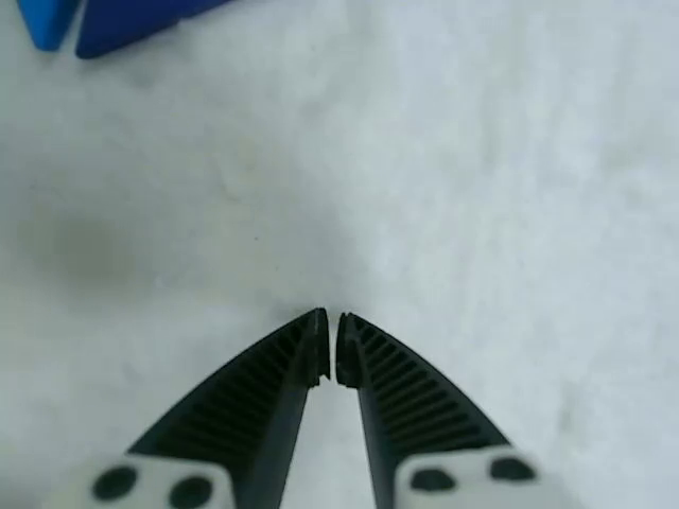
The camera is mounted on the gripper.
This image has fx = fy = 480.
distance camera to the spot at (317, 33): 10.2cm
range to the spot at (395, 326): 12.8cm
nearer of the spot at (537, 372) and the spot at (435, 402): The spot at (435, 402)
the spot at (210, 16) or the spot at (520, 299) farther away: The spot at (520, 299)
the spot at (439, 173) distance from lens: 11.3cm
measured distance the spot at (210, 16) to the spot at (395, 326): 8.5cm
